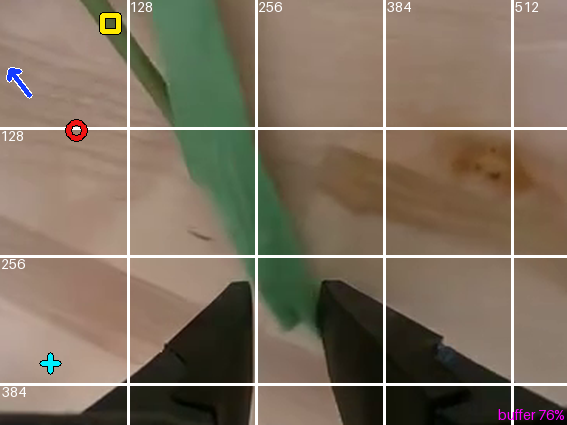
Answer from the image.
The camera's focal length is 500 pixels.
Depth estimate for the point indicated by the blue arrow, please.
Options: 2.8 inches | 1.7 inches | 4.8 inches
4.8 inches
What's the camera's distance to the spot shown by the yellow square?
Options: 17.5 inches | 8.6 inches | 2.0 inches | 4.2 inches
4.2 inches
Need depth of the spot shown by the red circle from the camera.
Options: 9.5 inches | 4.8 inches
4.8 inches
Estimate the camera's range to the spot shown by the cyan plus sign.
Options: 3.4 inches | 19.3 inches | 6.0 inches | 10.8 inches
6.0 inches
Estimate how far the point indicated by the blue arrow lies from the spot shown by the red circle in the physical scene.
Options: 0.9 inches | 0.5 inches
0.9 inches
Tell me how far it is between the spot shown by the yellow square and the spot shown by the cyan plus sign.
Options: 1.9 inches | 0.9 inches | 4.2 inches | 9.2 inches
4.2 inches
